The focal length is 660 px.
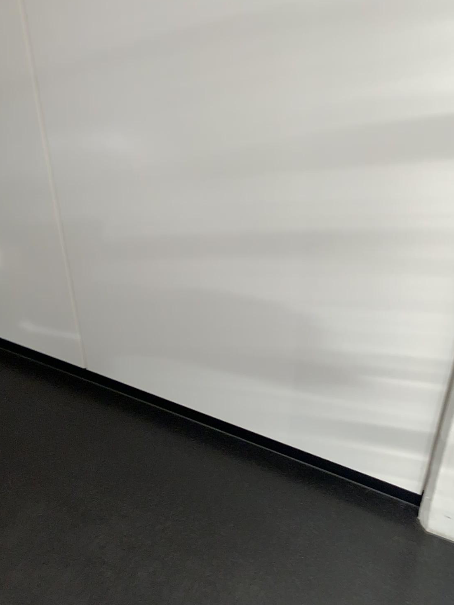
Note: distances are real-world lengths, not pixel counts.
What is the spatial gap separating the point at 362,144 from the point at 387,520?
1.00 metres

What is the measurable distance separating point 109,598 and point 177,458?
1.56ft

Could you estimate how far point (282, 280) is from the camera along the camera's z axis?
1.59 m

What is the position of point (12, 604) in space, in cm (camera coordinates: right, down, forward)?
(-51, 72, 152)

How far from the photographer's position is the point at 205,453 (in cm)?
194

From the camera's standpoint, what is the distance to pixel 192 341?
1845 millimetres

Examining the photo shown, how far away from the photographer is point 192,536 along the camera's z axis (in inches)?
66.3

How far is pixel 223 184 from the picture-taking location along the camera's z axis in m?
1.53

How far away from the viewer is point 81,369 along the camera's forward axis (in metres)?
2.17

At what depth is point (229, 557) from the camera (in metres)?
1.63

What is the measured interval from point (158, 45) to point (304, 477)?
1188mm

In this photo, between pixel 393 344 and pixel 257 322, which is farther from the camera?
pixel 257 322

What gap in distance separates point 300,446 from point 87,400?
737mm

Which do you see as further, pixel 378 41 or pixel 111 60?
pixel 111 60

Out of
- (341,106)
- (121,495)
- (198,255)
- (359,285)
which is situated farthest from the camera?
(121,495)

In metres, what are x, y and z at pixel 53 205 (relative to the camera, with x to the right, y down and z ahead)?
(-0.48, -0.27, 1.85)

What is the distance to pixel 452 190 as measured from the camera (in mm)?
1281

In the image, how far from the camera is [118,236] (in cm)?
178

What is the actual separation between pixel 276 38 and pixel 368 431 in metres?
0.97

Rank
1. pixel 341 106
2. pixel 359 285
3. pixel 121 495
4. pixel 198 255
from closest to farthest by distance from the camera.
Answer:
pixel 341 106, pixel 359 285, pixel 198 255, pixel 121 495

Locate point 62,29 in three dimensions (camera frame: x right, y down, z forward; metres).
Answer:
(-0.38, -0.62, 1.54)

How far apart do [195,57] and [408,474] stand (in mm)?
1145
